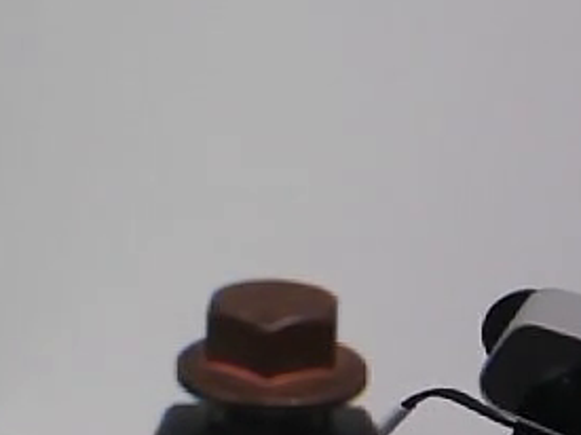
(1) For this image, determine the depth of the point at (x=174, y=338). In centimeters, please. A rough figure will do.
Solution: About 73 centimeters
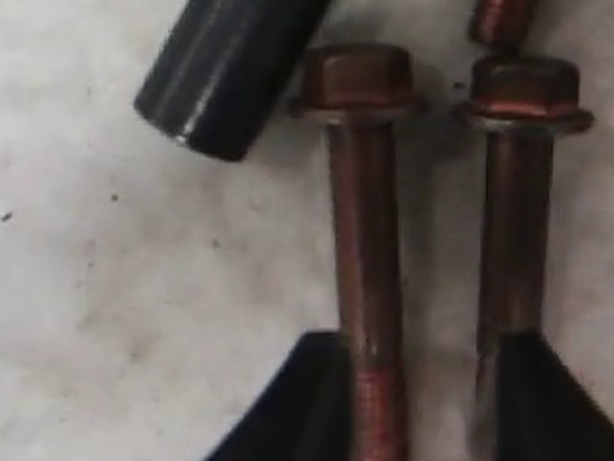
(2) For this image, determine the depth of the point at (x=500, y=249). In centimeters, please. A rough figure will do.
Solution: About 14 centimeters
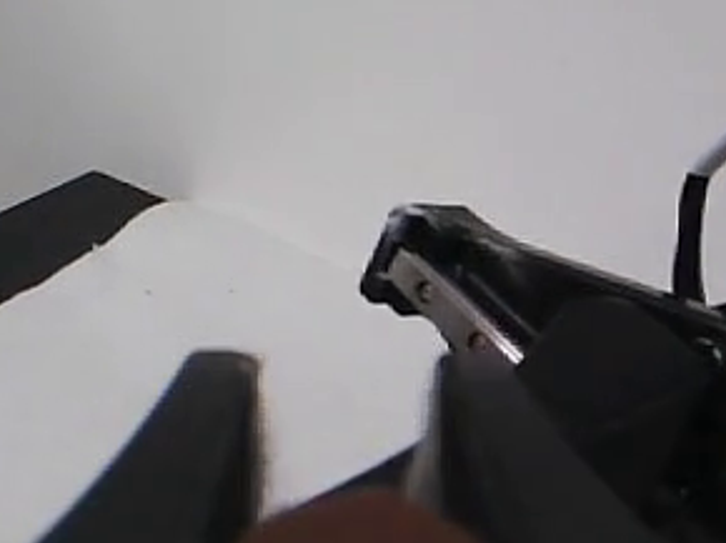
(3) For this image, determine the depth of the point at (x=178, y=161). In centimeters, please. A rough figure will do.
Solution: About 82 centimeters
